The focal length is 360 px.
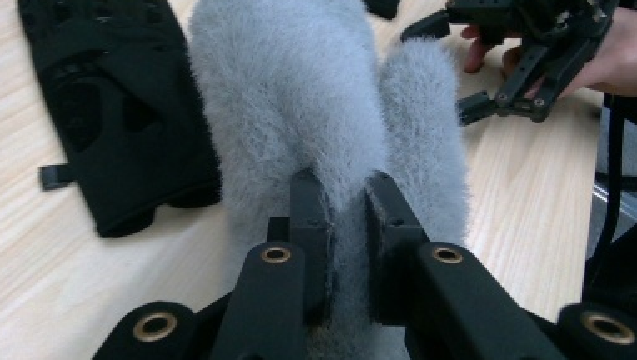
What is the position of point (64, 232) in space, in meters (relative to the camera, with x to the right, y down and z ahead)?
(-0.129, 0.027, 0.179)

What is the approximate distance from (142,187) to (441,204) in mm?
146

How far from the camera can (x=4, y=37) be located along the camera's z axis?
22.5 centimetres

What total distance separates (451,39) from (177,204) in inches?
11.79

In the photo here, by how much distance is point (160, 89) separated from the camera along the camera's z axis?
222 millimetres

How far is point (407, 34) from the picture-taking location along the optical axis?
30.4cm

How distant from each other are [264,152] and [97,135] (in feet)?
0.434

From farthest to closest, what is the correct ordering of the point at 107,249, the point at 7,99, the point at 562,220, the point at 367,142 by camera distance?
the point at 562,220 > the point at 7,99 > the point at 107,249 > the point at 367,142

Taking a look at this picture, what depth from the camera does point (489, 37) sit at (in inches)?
12.31

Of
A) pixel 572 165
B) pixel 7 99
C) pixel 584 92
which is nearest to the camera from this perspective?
pixel 7 99

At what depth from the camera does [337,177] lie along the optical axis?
98 mm

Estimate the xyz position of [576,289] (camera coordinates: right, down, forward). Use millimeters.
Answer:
(172, 73, 247)

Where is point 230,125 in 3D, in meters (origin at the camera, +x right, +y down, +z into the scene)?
(-0.030, -0.018, 0.122)

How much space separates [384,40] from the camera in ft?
1.066

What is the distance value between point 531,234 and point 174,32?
0.955 feet

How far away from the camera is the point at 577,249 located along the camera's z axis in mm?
265

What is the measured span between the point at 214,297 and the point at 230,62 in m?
0.121

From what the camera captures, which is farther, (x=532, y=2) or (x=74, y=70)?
(x=532, y=2)

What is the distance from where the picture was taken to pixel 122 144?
0.640 feet

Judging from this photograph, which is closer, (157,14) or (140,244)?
(140,244)

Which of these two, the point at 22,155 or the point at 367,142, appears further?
the point at 22,155

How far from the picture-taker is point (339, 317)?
0.295ft

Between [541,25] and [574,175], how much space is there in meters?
0.129
